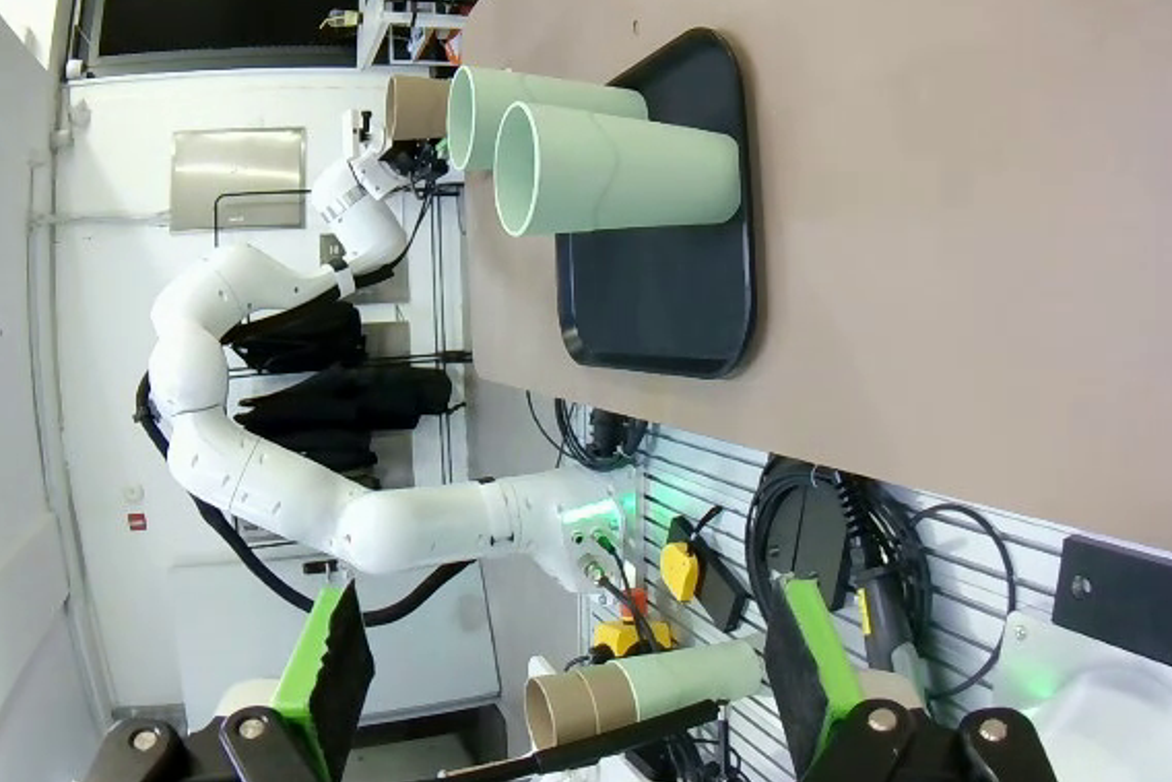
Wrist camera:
Q: How far does the camera sit from the tray?
1. 25 inches
2. 14 inches
3. 44 inches
4. 8 inches
A: 1. 25 inches
Q: Need to know how long the cup located at (574,172) is before moving on.
1. 14 inches
2. 7 inches
3. 10 inches
A: 2. 7 inches
Q: I'm about to grab the cup located at (574,172). How wide is it?
1. 4 inches
2. 6 inches
3. 2 inches
4. 3 inches
A: 4. 3 inches
